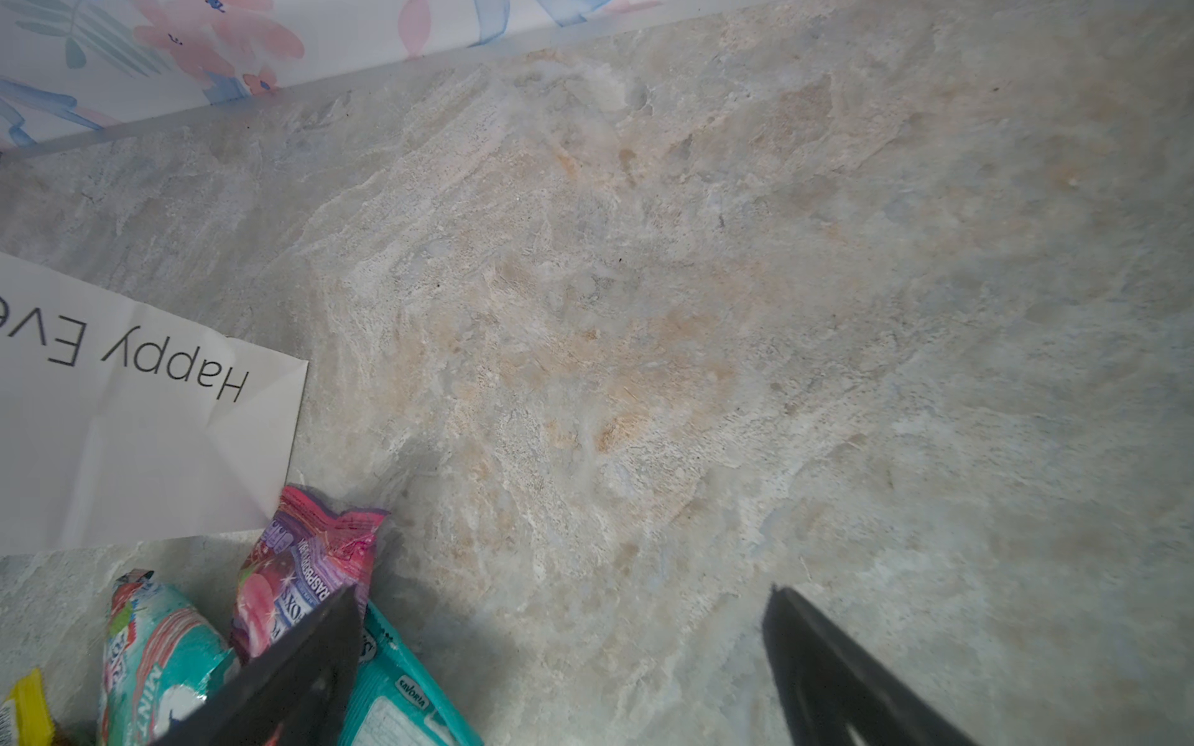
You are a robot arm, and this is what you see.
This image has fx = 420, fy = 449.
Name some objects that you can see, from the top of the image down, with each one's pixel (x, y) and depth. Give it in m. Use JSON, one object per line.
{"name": "pink snack packet", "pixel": [308, 551], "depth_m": 0.218}
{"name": "teal snack packet", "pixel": [162, 660], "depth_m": 0.221}

